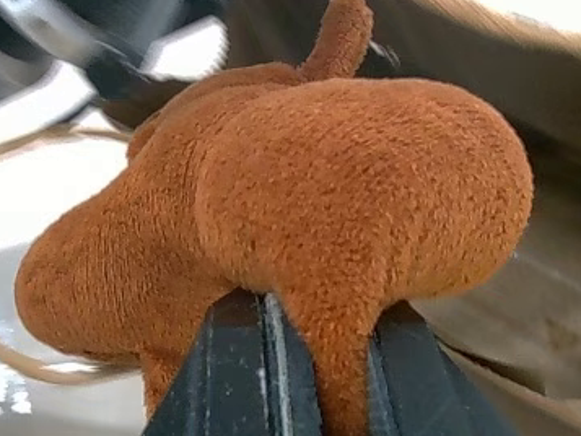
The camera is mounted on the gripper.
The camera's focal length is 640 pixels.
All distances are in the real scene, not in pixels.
> Report the point-to-point distance between point (262, 282) and point (59, 223).
5.3 centimeters
> what is distance of point (352, 243) to the camera
7.4 centimeters
> Estimate how far from the lens point (430, 381) is.
6.9 centimeters
> Estimate how far from the lens point (59, 223) is.
11.6 centimeters
> Find the depth of point (236, 267).
8.2 centimeters
